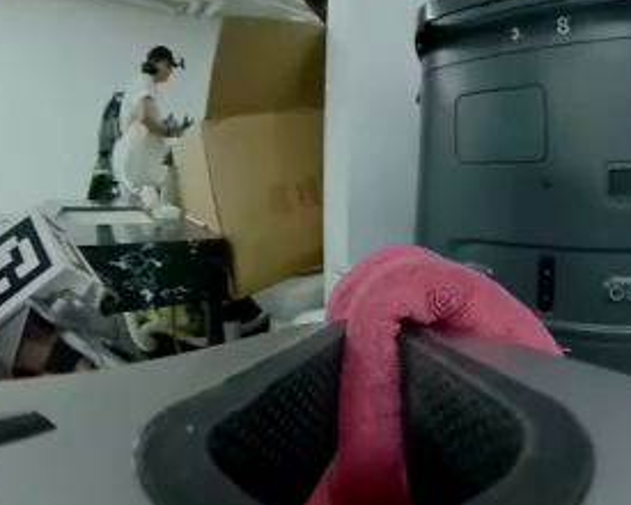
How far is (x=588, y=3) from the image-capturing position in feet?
1.049

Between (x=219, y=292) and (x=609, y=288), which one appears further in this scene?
(x=219, y=292)

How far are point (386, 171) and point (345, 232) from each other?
189 millimetres

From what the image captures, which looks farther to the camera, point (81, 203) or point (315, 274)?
point (81, 203)

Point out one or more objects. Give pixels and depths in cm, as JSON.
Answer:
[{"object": "pink cloth", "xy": [384, 370], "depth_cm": 11.0}]

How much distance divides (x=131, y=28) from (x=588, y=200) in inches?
144.30

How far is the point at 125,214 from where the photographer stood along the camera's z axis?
1288 mm

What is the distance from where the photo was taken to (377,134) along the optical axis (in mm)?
797

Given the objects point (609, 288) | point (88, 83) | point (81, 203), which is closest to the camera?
point (609, 288)

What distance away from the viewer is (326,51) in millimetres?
779

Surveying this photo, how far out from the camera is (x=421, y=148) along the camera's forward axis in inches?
25.07

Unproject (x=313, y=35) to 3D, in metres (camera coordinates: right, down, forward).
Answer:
(-0.021, -0.545, 0.769)

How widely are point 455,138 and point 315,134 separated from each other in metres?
0.522

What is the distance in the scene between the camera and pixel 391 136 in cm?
82.1

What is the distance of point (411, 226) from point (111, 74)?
10.253ft

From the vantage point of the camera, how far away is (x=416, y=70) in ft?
2.742

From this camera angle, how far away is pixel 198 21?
296.0 cm

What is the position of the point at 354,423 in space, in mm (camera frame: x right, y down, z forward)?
(11, 57, 116)
